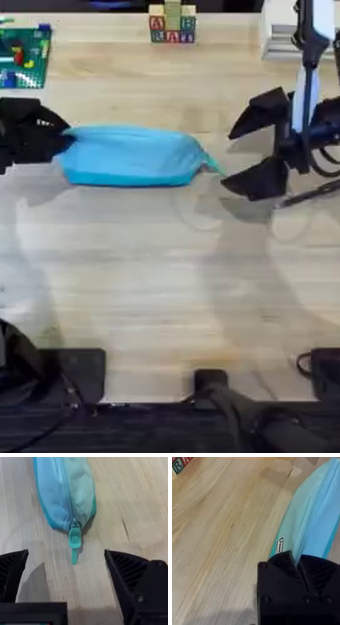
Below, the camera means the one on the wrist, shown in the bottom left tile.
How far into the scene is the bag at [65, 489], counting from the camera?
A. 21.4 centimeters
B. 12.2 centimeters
A
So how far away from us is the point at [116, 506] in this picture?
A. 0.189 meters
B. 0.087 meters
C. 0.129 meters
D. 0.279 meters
D
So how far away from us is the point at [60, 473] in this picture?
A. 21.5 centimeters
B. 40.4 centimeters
A
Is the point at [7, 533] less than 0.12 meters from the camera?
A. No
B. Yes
A
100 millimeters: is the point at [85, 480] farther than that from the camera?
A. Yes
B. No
A
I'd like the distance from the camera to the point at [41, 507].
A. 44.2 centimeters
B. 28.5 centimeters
B
